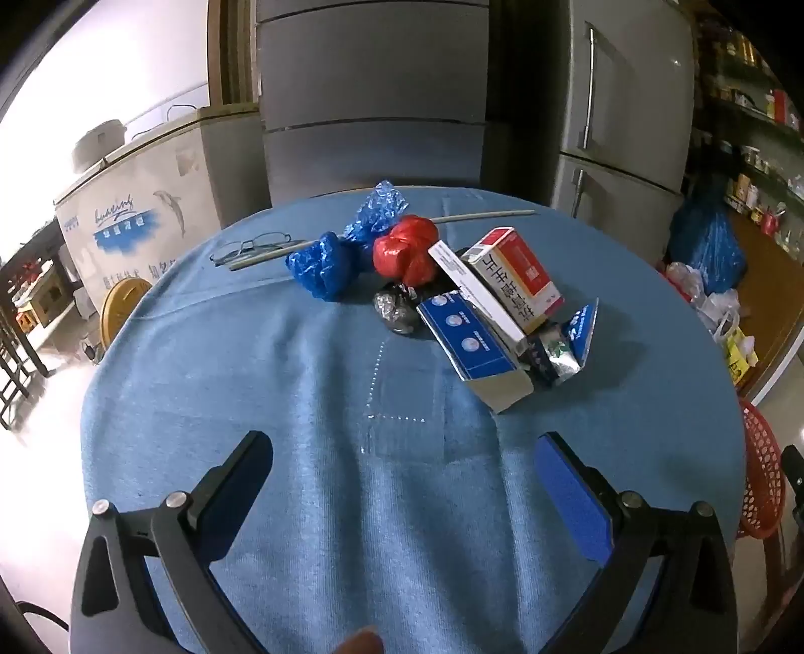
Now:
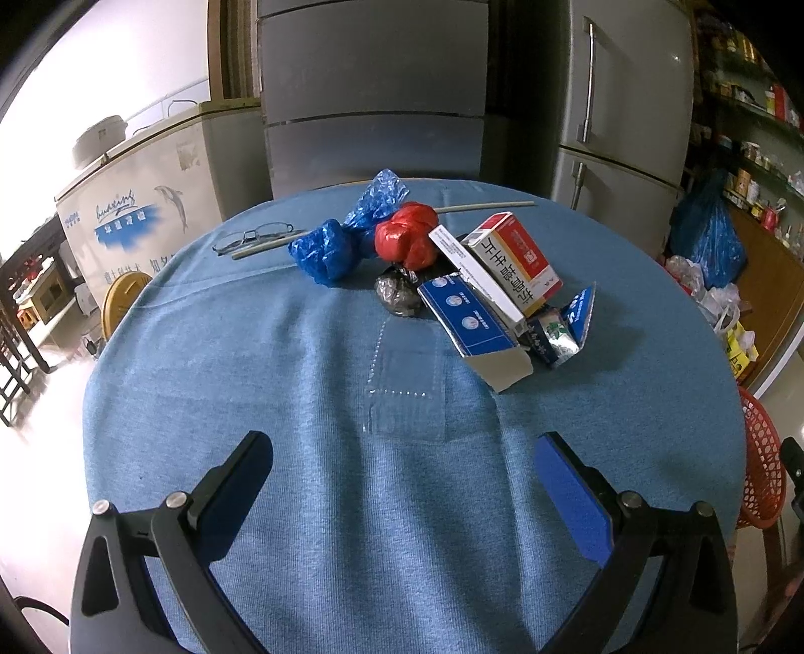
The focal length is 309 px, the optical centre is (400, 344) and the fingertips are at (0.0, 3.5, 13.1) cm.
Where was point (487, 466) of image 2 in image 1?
[486, 489]
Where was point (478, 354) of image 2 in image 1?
[478, 378]
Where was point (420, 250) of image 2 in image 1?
[419, 267]
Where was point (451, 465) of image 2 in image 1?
[451, 487]
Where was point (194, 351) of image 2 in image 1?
[192, 365]
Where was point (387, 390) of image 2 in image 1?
[386, 412]
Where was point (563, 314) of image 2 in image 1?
[564, 330]
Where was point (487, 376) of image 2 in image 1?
[486, 397]
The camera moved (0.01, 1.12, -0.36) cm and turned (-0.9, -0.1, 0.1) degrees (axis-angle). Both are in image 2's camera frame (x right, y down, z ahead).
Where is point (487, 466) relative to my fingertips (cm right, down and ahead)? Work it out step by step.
Match in image 1: (486, 489)
Lens distortion: too large to triangulate
Depth by eye ≈ 17.9 cm
Right of the camera ≈ 5.4 cm
Down from the camera ≈ 7.7 cm
Offset = (right, down, depth) − fingertips = (5.4, 7.7, 17.9) − (0.0, 3.5, 13.1) = (5.4, 4.2, 4.8) cm
If I closed now, would that point be between the fingertips? no
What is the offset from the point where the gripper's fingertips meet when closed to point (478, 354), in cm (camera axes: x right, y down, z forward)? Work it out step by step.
Match in image 1: (478, 378)
Lens distortion: small
Without the rotation = (478, 378) rotated by (0.9, 0.1, -0.1) degrees = (479, 373)
Parallax in y = 373 − 354 = 19 px
Pixels from centre = 373 − 344 = 29 px
Depth = (focal length × move down − pixels from centre × move ahead) / parallax = (309 × 1.12 − 29 × (-0.36)) / 19 = (346.08 − (-10.44)) / 19 = 356.52 / 19 = 18.8 cm
Right of the camera = (x − centre x) × depth / focal length = (478 − 400) × 18.8 / 309 = 4.7 cm
Down from the camera = (y − centre y) × depth / focal length = (354 − 344) × 18.8 / 309 = 0.6 cm
Offset = (right, down, depth) − fingertips = (4.7, 0.6, 18.8) − (0.0, 3.5, 13.1) = (4.7, -2.9, 5.7) cm
If I closed now, would that point be between the fingertips? no
